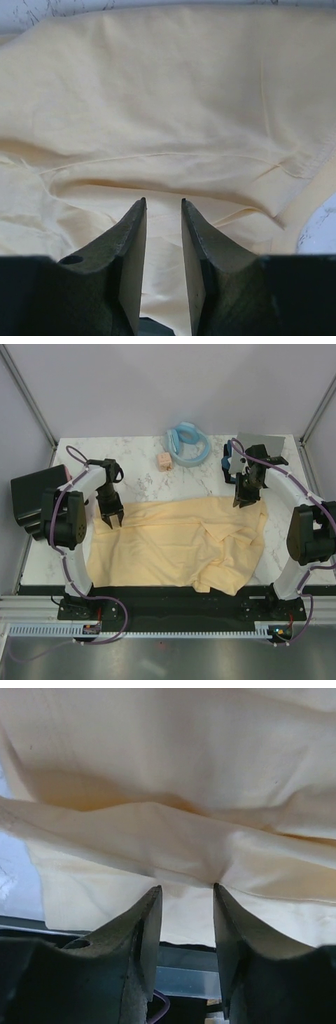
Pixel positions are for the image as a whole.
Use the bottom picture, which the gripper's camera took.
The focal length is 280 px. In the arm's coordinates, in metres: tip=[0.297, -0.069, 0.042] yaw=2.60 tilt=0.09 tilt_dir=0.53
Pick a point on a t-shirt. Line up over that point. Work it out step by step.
T-shirt: pixel (192, 772)
Spot straight below the gripper: (188, 851)
Error right in the image ≈ 0.002 m
Error up in the image ≈ 0.062 m
Image right, in the arm's axes = (cos(yaw), sin(yaw)) = (cos(2.60), sin(2.60)) = (-0.857, 0.516)
Image up, in the arm's axes = (-sin(yaw), cos(yaw)) = (-0.516, -0.857)
Move = error right × image right + error up × image up = 0.002 × (-0.857, 0.516) + 0.062 × (-0.516, -0.857) = (-0.034, -0.052) m
Target = tip + move = (0.297, -0.069) + (-0.034, -0.052) = (0.263, -0.121) m
Distance to move = √((-0.034)² + (-0.052)²) = 0.062 m
Lined up already (within 0.02 m)? 0.062 ≥ 0.02, so no
